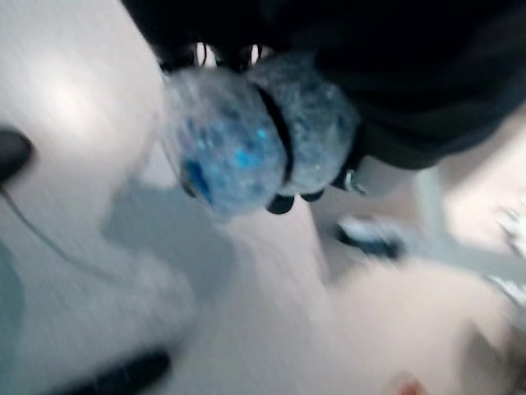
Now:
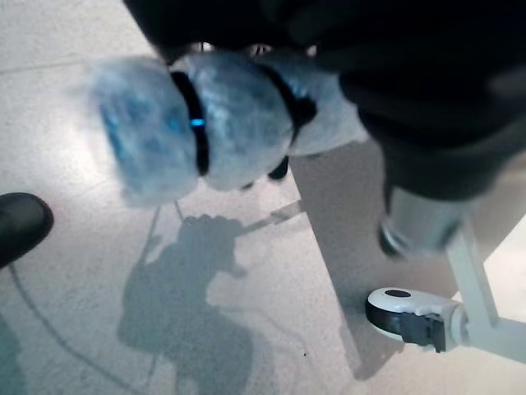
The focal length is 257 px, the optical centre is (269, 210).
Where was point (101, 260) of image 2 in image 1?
[87, 189]
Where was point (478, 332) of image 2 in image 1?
[430, 248]
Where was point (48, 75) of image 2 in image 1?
out of view
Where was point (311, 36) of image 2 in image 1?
on the gripper
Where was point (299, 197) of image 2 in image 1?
hidden
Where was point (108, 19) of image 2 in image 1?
out of view
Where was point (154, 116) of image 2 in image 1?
moved
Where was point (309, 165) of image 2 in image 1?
hidden
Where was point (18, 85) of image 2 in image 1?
out of view
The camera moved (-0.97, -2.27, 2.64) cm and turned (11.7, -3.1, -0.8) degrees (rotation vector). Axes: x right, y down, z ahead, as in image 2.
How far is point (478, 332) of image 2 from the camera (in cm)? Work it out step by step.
In image 1: (430, 248)
Lens distortion: small
Corrected for the turn = (430, 248) rotated by (-11.7, 3.1, 0.8) degrees = (459, 309)
Shift in y = 309 - 332 = -23 px
Pixels from centre = 309 - 210 = 99 px
Depth = (focal length · move down - pixels from centre · move ahead) / shift = (257 · (-2.27) - 99 · 2.64) / (-23) = (-583.39 - 261.36) / (-23) = -844.75 / (-23) = 36.7 cm
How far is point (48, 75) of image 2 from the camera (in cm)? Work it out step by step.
In image 1: out of view, so can't triangulate
Depth by eye ≈ 32.5 cm
